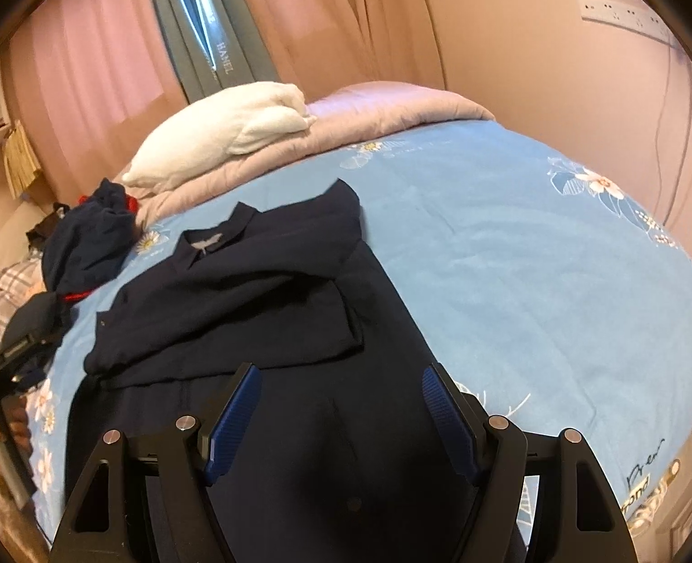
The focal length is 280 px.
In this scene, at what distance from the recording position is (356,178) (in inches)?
19.13

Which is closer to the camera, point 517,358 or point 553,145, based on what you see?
point 517,358

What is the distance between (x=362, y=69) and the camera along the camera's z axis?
107.9 cm

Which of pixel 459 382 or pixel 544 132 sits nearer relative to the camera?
pixel 459 382

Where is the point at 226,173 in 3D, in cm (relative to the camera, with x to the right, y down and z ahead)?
(-29.5, -27.1, 61.4)

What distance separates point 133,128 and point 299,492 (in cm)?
159.9

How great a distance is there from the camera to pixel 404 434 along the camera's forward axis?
16.7cm

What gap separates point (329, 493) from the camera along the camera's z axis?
14.8 centimetres

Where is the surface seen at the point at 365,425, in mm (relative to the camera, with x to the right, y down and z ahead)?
(14, 101, 179)

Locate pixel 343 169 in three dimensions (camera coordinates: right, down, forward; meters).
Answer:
(-0.004, -0.225, 0.534)

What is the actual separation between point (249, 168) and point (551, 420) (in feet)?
2.35

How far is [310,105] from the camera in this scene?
93.5 centimetres

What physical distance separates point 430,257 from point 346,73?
1267 mm

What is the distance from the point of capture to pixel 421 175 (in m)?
0.43

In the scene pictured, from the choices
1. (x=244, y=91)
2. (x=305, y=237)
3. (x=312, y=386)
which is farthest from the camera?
(x=244, y=91)

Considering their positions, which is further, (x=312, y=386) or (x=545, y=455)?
(x=312, y=386)

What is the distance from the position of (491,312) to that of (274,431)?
0.21 metres

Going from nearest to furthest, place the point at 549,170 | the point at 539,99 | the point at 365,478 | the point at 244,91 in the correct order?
the point at 365,478 → the point at 549,170 → the point at 244,91 → the point at 539,99

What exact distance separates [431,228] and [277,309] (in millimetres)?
203

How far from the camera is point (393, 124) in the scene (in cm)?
62.3

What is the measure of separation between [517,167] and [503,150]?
0.09 metres

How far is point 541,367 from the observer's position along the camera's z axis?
0.17 metres

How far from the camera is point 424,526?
0.12 m
